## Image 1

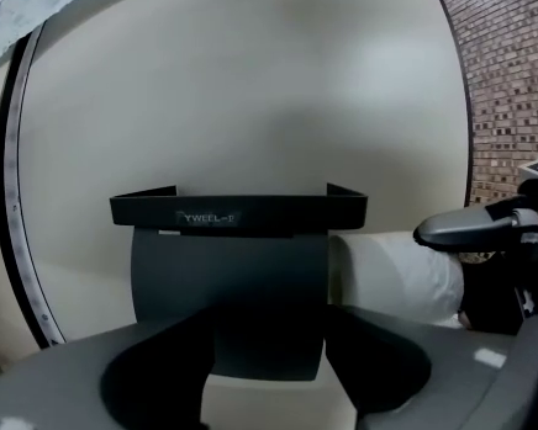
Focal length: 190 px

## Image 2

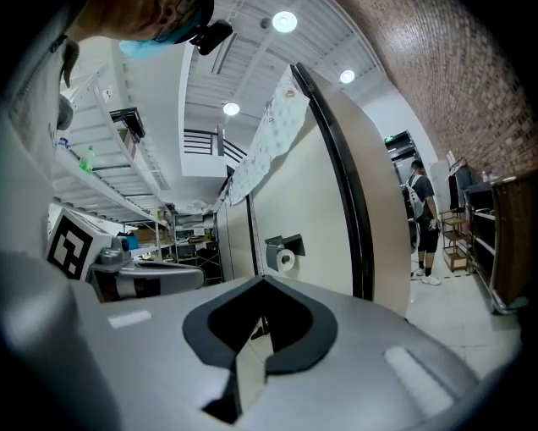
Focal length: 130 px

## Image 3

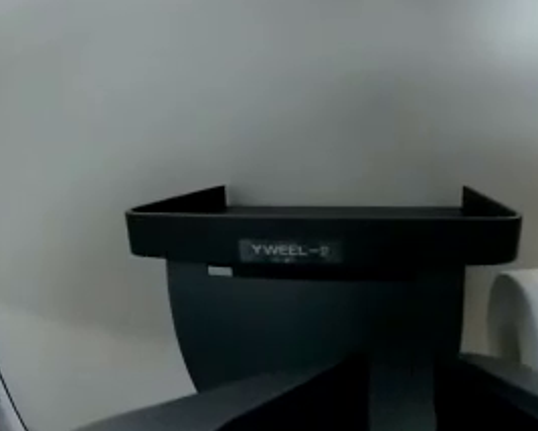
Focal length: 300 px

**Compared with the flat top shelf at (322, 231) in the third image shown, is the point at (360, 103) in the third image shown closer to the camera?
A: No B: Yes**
A

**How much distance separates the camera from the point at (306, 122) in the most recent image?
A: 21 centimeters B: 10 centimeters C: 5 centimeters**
A

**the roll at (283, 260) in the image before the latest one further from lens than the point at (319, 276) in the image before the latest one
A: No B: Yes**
B

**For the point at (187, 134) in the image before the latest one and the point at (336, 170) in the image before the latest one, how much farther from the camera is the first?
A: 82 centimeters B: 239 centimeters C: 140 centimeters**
B

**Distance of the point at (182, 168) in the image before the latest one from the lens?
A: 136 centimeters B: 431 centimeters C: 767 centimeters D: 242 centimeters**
D

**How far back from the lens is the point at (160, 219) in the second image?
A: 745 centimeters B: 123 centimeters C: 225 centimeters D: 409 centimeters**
C

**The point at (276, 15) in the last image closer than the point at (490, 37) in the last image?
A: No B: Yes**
A

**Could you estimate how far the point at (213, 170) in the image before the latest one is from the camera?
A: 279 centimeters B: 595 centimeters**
A

